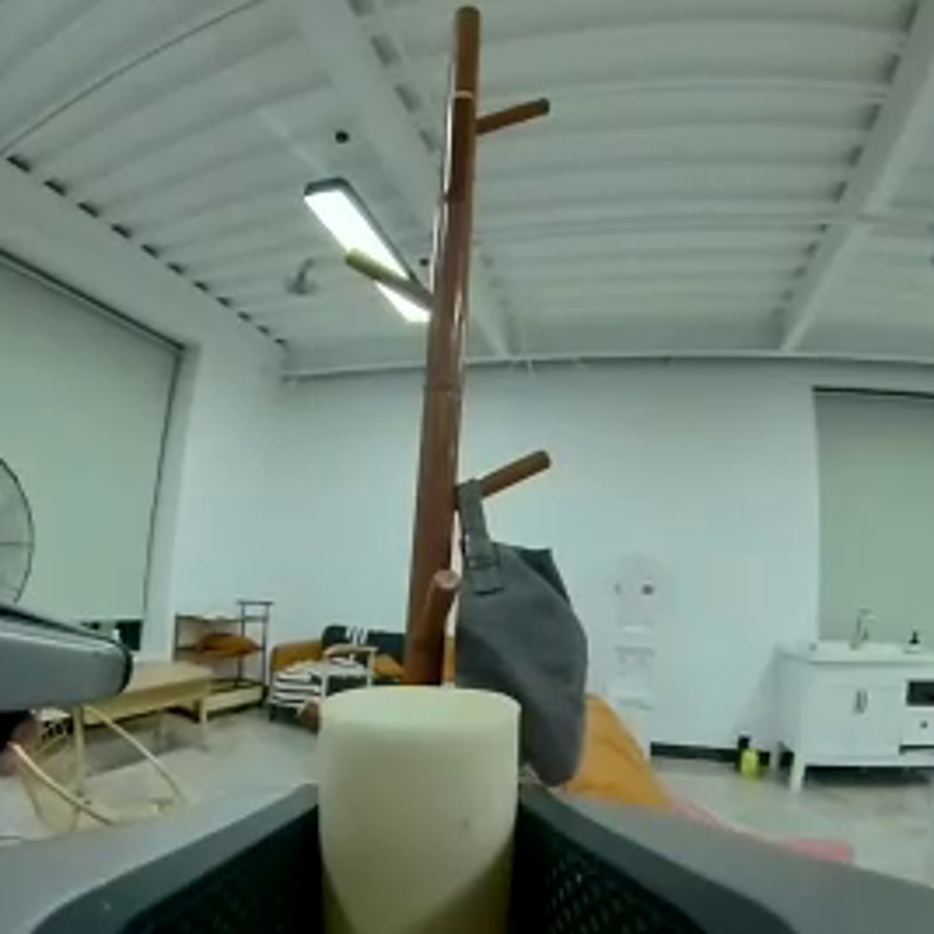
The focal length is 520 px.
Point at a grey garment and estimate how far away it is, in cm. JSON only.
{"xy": [522, 641], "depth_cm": 36.0}
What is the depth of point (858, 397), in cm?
287.6
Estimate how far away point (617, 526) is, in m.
3.32
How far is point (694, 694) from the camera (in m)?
3.02
